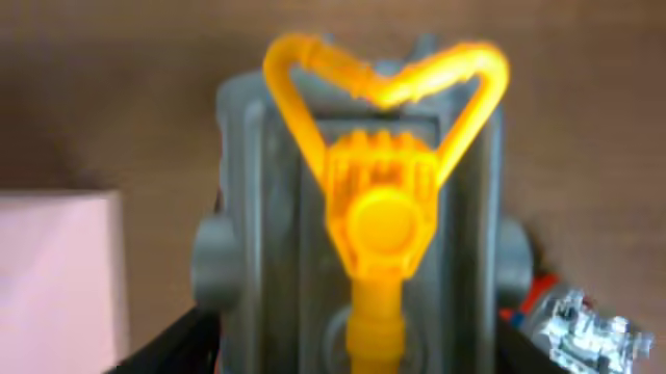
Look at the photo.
Query: I want to know how far point 580,44 is from the camera.
A) 22 centimetres
B) 11 centimetres
Result: A
Query: how far apart point 83,175 and point 200,53
A) 16 centimetres
B) 12 centimetres
Result: B
Query: how far away is point 580,44 from point 553,128
A) 12 centimetres
B) 3 centimetres
C) 6 centimetres
Result: C
Query: Work out how far point 83,175 is from the camera's viewpoint.
A) 7 centimetres
B) 13 centimetres
C) 23 centimetres
Result: C
Query: Find the distance between point 553,128 and the camera.
A) 7 centimetres
B) 39 centimetres
C) 22 centimetres
D) 12 centimetres
Result: C
